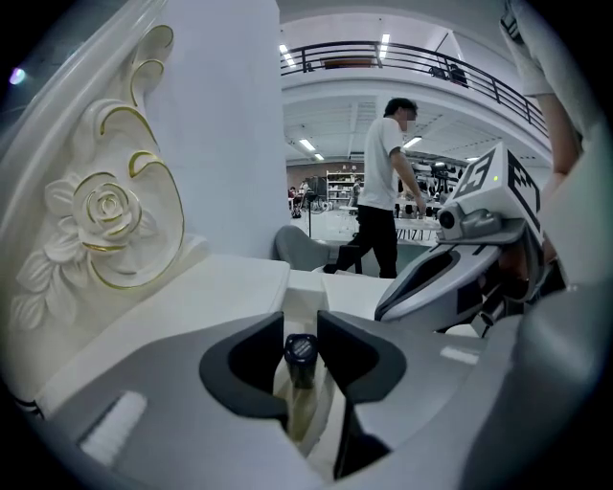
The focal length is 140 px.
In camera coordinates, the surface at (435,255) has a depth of 0.11 m.
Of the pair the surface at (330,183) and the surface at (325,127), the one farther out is the surface at (330,183).
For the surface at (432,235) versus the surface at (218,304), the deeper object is the surface at (432,235).
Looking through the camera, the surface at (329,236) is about 3.02 m away.
